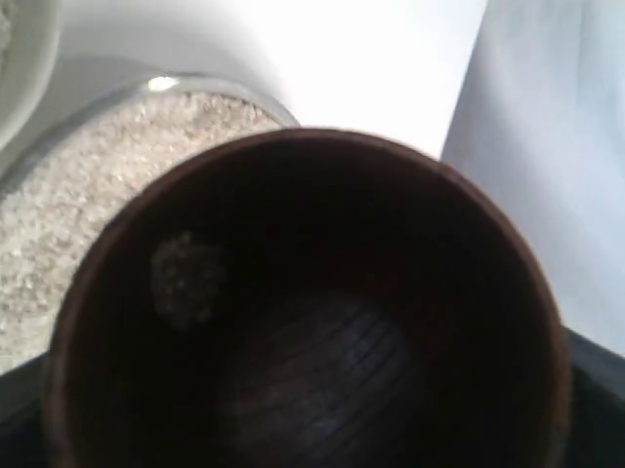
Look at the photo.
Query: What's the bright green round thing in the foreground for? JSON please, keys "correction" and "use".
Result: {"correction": "The round thing in the foreground is very dark brown, not bright green.", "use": "unclear from this view"}
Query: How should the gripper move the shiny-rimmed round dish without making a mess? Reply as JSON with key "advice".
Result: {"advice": "Grip it by the rim, keep it level and move slowly so the loose contents don't spill."}
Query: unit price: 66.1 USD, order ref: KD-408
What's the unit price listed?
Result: 66.1 USD
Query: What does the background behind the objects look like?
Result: It's a bright white surface, with a pale greyish area on the right.
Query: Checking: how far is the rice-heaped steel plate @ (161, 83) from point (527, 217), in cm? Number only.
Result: 58.9
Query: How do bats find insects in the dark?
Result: Most insect-eating bats use echolocation, listening for the echoes of their own calls.
